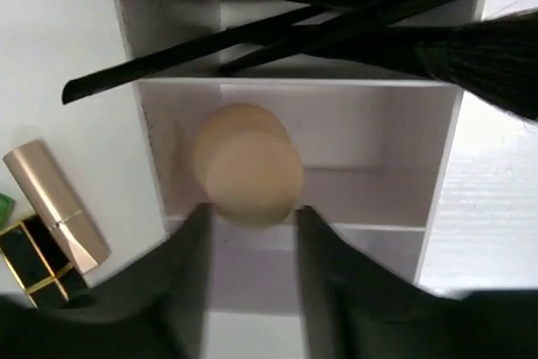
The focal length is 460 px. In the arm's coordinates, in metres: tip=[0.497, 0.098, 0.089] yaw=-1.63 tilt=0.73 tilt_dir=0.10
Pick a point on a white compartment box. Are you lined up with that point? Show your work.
White compartment box: at (370, 129)
Going straight down, the gripper lands at: (253, 211)
Offset right in the picture ≈ 0.047 m
Offset up in the picture ≈ 0.018 m
Picture right, in the arm's axes = (cos(yaw), sin(yaw)) = (cos(-1.63), sin(-1.63)) = (-0.059, -0.998)
Picture up, in the arm's axes = (-sin(yaw), cos(yaw)) = (0.998, -0.059)
Move = offset right · picture right + offset up · picture up = 0.047 · (-0.059, -0.998) + 0.018 · (0.998, -0.059) = (0.015, -0.048) m
Target = tip + move = (0.497, 0.098) + (0.015, -0.048) = (0.512, 0.050) m
Distance to move = √(0.015² + (-0.048)²) = 0.050 m
Lined up (within 0.02 m)? 0.050 ≥ 0.02, so no
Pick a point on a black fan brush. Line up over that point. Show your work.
Black fan brush: at (524, 61)
Going straight down, the gripper lands at: (253, 211)
Offset right in the picture ≈ 0.064 m
Offset up in the picture ≈ 0.046 m
Picture right, in the arm's axes = (cos(yaw), sin(yaw)) = (cos(-1.63), sin(-1.63)) = (-0.059, -0.998)
Picture up, in the arm's axes = (-sin(yaw), cos(yaw)) = (0.998, -0.059)
Move = offset right · picture right + offset up · picture up = 0.064 · (-0.059, -0.998) + 0.046 · (0.998, -0.059) = (0.042, -0.067) m
Target = tip + move = (0.497, 0.098) + (0.042, -0.067) = (0.539, 0.031) m
Distance to move = √(0.042² + (-0.067)²) = 0.079 m
Lined up to begin with (within 0.02 m)? 0.079 ≥ 0.02, so no
